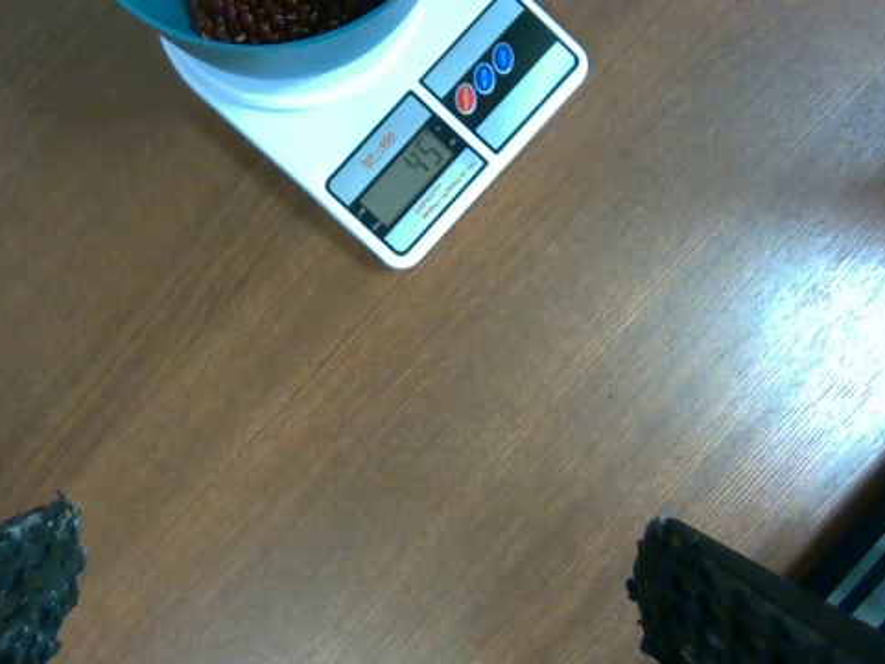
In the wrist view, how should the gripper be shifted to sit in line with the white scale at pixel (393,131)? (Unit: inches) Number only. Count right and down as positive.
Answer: (0.5, -1.2)
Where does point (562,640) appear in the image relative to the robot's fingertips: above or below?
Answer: below
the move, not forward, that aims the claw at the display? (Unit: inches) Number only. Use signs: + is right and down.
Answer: (1.1, -0.6)
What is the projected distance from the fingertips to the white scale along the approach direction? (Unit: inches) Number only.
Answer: 9.9
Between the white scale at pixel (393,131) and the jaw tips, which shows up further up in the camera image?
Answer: the white scale at pixel (393,131)
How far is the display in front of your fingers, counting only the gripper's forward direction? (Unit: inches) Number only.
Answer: 9.7
